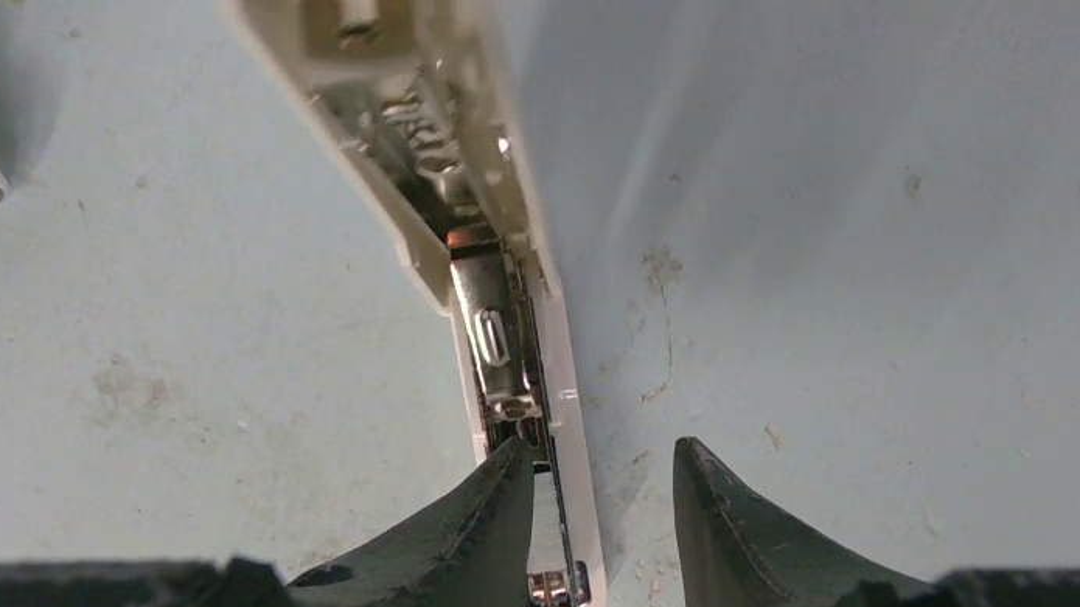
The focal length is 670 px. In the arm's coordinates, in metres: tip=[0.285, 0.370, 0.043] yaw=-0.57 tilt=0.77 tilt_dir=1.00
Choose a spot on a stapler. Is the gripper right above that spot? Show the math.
Stapler: pixel (507, 357)
Spot straight below the gripper: (602, 423)
Error right in the picture ≈ -0.020 m
Error up in the picture ≈ 0.022 m
Picture right, in the arm's axes = (cos(yaw), sin(yaw)) = (cos(-0.57), sin(-0.57)) = (0.842, -0.540)
Picture up, in the arm's axes = (-sin(yaw), cos(yaw)) = (0.540, 0.842)
Move = error right × picture right + error up × picture up = -0.020 × (0.842, -0.540) + 0.022 × (0.540, 0.842) = (-0.005, 0.029) m
New position = tip + move = (0.285, 0.370) + (-0.005, 0.029) = (0.280, 0.399) m
Distance to move = √((-0.005)² + 0.029²) = 0.029 m
Lined up (within 0.02 m)? 0.029 ≥ 0.02, so no
